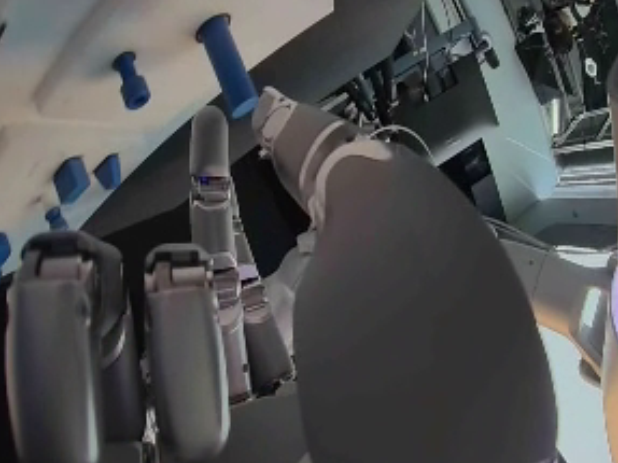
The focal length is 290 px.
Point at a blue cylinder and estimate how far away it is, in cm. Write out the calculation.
Location: (214, 35)
Edge pixels: (210, 20), (244, 115)
Apparent span = √((244 − 210)² + (115 − 20)²) = 101 px
Real span ≈ 4.6 cm
Distance from the camera = focal length × real span ÷ apparent span = 290 × 4.6 ÷ 101 = 13.2 cm
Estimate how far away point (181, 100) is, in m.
0.201
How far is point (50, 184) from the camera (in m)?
0.150
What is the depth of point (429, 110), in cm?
135.9
